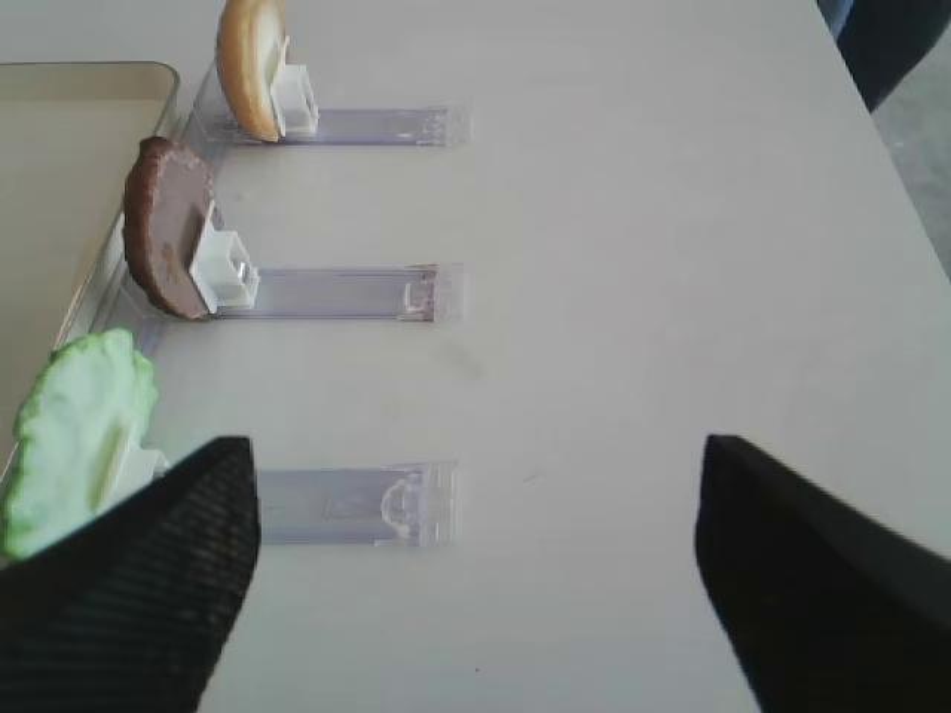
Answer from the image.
Input: In the wrist view, how should the gripper be shifted to sit in line with the bun at (253, 33), in centimeters?
Output: 12.7 cm to the left, 7.4 cm up
Input: what's the forward distance to the bun at (253, 33) from the fingertips along the tool axis
Give it in centimeters.
Output: 34.7 cm
